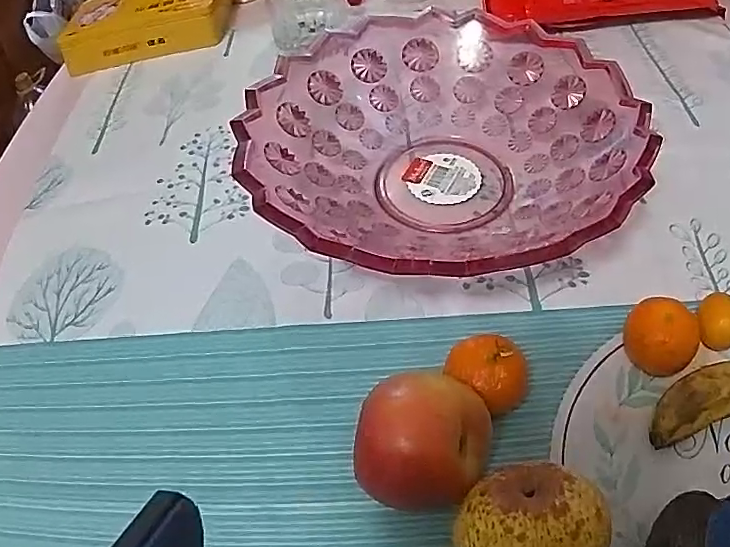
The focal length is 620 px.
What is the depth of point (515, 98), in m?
0.46
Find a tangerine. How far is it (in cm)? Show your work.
Location: (487, 363)
Opposite edges: (460, 341), (523, 398)
Apparent size = √((523 - 460)² + (398 - 341)²) = 85 px
Physical size ≈ 4.5 cm
Depth = focal length × physical size / apparent size = 620 × 4.5 / 85 = 32.8 cm
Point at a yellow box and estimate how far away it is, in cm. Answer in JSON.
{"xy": [170, 15], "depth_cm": 51.6}
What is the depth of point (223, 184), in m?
0.44
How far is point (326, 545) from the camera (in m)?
0.30
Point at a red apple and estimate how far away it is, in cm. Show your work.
Location: (420, 453)
Opposite edges: (422, 371), (422, 509)
Apparent size = 509 - 371 = 138 px
Physical size ≈ 6.4 cm
Depth = focal length × physical size / apparent size = 620 × 6.4 / 138 = 28.8 cm
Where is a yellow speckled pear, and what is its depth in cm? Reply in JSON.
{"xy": [531, 534], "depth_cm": 24.5}
